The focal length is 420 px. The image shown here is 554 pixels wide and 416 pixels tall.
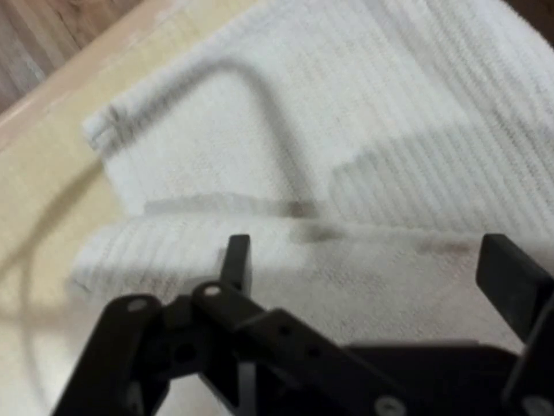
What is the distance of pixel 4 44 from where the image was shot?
44.16 inches

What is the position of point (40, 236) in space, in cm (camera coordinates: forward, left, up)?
(23.4, 12.9, -1.5)

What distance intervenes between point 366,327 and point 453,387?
0.116 m

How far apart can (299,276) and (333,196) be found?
0.043 metres

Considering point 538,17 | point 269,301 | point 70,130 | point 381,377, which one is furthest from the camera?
point 538,17

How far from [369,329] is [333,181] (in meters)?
0.073

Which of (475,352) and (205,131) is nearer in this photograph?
(475,352)

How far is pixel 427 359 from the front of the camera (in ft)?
0.301

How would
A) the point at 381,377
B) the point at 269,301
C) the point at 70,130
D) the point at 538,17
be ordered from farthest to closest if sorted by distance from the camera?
the point at 538,17 → the point at 70,130 → the point at 269,301 → the point at 381,377

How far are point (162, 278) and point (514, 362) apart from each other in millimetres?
157

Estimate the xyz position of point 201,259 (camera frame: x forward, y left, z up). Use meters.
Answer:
(0.203, 0.036, -0.024)

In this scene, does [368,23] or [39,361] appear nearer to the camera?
[368,23]

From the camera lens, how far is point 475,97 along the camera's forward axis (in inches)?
7.89

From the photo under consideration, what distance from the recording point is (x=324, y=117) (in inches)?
8.37

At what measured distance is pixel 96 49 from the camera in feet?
0.749

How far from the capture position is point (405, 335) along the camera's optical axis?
199 mm

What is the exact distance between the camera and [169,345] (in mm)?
112

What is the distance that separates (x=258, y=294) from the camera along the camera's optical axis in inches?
8.11

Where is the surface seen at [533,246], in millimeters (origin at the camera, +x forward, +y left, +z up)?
(192, -118, -18)

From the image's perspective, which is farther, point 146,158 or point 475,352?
point 146,158

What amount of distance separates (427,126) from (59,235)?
0.658 ft

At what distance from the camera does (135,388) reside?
0.086 meters
